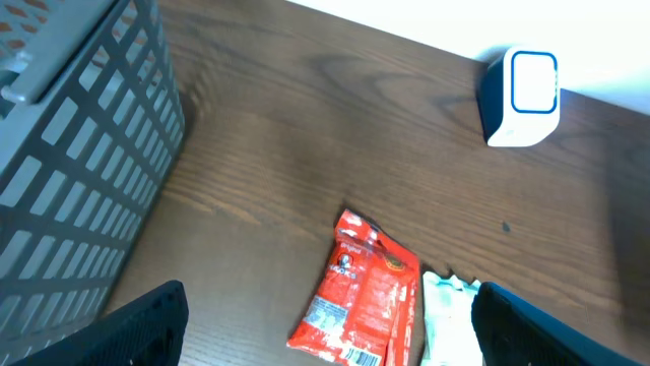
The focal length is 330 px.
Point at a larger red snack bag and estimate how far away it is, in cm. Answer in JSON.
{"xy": [355, 328], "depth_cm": 36.2}
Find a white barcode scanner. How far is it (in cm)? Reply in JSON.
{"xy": [520, 87], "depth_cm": 44.5}
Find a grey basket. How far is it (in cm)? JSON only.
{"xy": [93, 122], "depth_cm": 20.1}
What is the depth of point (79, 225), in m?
0.227
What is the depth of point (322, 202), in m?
0.433
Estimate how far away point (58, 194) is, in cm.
19.1
